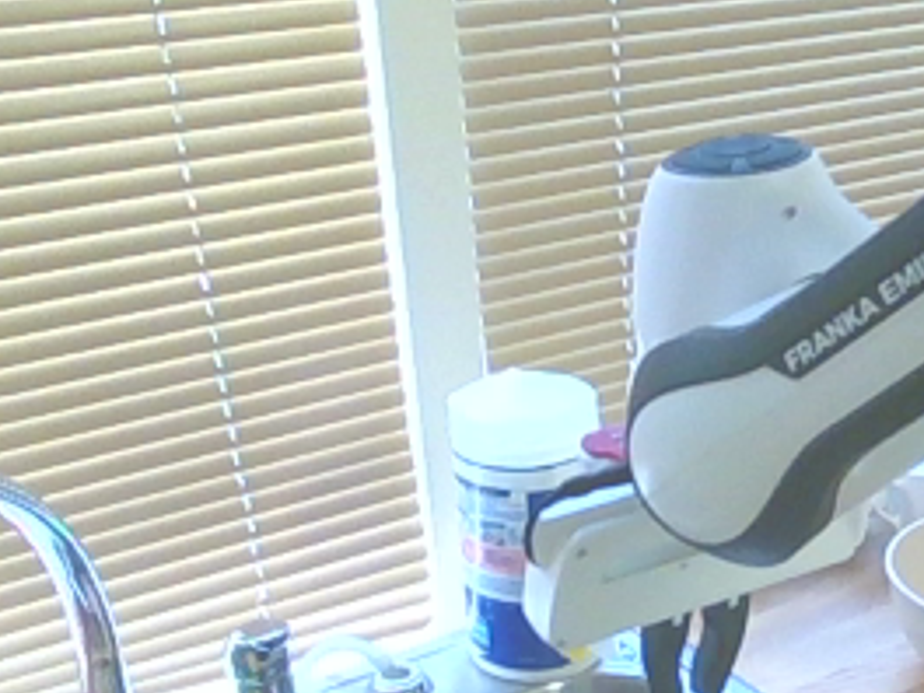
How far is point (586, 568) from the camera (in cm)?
69.4
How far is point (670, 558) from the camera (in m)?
0.72
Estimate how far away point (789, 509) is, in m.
0.52
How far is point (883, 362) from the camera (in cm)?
47.5
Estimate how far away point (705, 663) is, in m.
0.80
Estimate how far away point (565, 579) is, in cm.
69.2
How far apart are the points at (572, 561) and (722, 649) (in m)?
0.14
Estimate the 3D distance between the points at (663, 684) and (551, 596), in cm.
13.3
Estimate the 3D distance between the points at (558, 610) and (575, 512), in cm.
5.2
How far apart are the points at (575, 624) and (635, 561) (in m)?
0.04
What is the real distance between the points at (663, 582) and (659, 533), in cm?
3.3
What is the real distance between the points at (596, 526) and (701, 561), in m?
0.07
